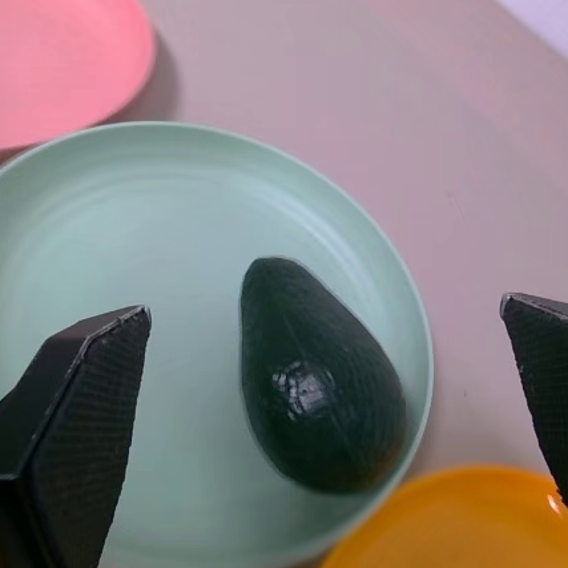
If I drew a straight line from the avocado at <323, 397> to the yellow plate at <471, 536>, how long would it be, in millimeters? Return JSON.
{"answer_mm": 88}
Please work out how wide the avocado at <323, 397> is. Report lengths in millimeters. Return JSON.
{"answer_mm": 54}
